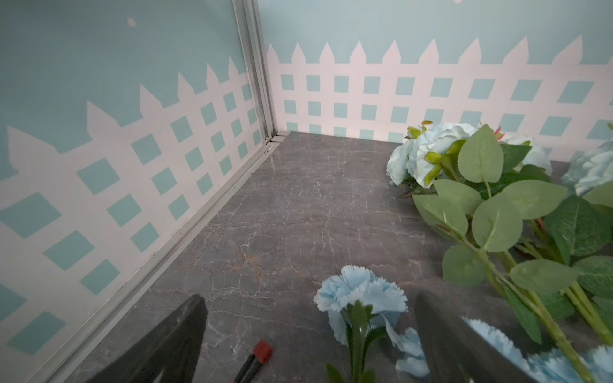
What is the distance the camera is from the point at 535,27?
300 mm

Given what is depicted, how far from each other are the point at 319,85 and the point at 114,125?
341mm

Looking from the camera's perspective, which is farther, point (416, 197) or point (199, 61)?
point (199, 61)

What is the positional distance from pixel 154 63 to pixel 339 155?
0.300 meters

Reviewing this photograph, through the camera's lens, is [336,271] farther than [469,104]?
No

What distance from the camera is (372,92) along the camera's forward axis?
16.48 inches

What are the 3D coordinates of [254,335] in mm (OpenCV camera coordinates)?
(-48, 122, 186)

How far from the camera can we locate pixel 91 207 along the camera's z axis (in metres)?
0.241

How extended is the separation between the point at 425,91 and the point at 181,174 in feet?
1.447

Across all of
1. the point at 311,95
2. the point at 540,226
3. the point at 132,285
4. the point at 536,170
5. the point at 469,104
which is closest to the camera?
the point at 540,226

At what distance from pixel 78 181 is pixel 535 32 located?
606 mm

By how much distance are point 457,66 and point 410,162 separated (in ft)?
0.733

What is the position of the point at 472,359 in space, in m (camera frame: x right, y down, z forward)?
(0.048, 0.048, 0.063)

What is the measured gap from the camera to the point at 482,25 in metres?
0.317

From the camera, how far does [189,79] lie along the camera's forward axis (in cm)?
33.1

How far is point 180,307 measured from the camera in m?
0.082

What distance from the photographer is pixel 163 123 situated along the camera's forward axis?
30.4 centimetres

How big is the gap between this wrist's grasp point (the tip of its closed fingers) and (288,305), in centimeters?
12.3

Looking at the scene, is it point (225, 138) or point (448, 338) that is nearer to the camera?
point (448, 338)

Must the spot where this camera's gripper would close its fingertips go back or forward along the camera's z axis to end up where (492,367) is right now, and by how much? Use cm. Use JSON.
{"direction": "back", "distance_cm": 3.7}

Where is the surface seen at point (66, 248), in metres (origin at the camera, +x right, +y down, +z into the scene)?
(-0.257, 0.062, 0.226)

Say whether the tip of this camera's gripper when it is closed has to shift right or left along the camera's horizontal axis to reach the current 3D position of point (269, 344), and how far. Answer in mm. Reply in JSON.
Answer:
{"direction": "left", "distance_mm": 34}

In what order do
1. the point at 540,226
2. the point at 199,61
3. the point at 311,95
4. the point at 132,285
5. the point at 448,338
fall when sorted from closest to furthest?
the point at 448,338 → the point at 540,226 → the point at 132,285 → the point at 199,61 → the point at 311,95

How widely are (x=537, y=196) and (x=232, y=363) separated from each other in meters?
0.281

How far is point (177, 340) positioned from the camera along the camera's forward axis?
0.077 metres

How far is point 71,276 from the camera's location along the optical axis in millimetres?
233

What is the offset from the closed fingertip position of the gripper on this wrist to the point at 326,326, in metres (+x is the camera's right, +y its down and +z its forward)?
(0.015, 0.065, 0.092)
